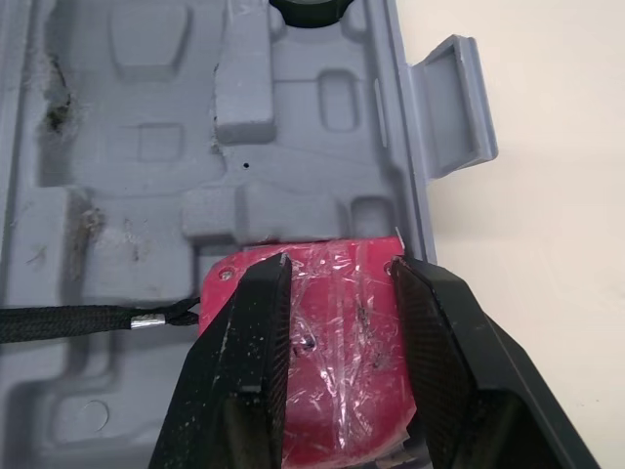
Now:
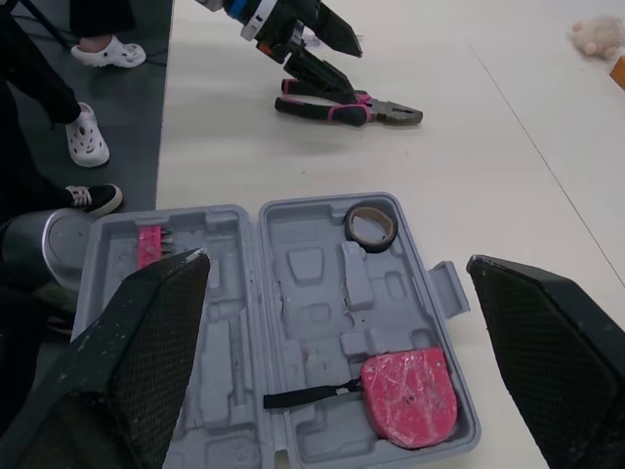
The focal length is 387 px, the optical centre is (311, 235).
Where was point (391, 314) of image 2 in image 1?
[311, 157]
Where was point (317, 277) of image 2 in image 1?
[166, 67]
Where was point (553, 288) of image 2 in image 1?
on the gripper
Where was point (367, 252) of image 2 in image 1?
[288, 23]
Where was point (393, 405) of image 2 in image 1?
hidden
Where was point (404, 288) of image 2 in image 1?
[355, 106]
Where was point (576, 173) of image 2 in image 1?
out of view
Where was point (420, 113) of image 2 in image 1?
out of view
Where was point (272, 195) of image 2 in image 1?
out of view
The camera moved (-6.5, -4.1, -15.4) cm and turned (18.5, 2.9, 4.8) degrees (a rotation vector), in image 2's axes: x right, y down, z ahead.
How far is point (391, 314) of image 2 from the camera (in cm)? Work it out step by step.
Same point in image 1: (311, 157)
Lens distortion: small
Corrected for the turn = (311, 157) rotated by (-18.5, -2.9, -4.8) degrees = (290, 284)
Shift in x = 290 - 391 = -101 px
Pixels from centre = 290 - 311 = -21 px
Depth = (focal length * move right - pixels from centre * move ahead) / shift = (387 * (-6.5) - (-21) * (-15.4)) / (-101) = (-2515.5 - 323.4) / (-101) = -2838.9 / (-101) = 28.1 cm
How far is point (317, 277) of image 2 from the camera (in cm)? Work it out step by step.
Same point in image 1: (166, 67)
Lens distortion: small
Corrected for the turn = (166, 67) rotated by (-18.5, -2.9, -4.8) degrees = (147, 212)
Shift in x = 147 - 317 = -170 px
Pixels from centre = 147 - 311 = -164 px
Depth = (focal length * move right - pixels from centre * move ahead) / shift = (387 * (-6.5) - (-164) * (-15.4)) / (-170) = (-2515.5 - 2525.6) / (-170) = -5041.1 / (-170) = 29.7 cm
